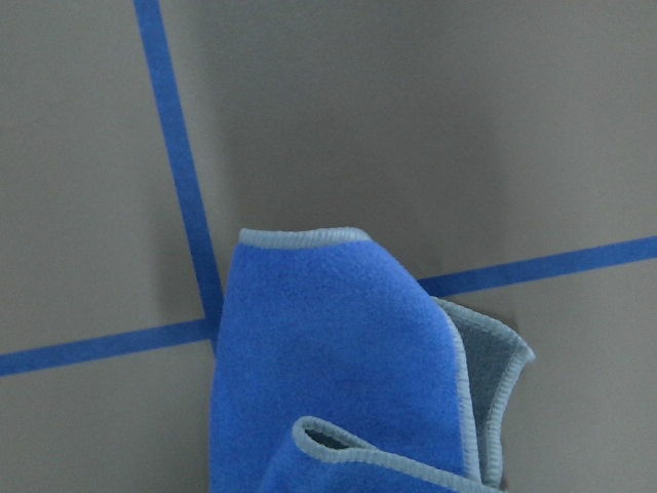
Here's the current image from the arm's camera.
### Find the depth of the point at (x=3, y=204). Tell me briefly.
20.3 cm.

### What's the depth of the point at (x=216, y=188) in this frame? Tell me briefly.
Roughly 20.4 cm.

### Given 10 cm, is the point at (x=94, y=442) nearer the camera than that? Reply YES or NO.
NO

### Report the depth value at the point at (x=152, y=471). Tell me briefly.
About 22.3 cm.

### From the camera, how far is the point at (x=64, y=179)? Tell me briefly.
Depth: 20.2 cm.

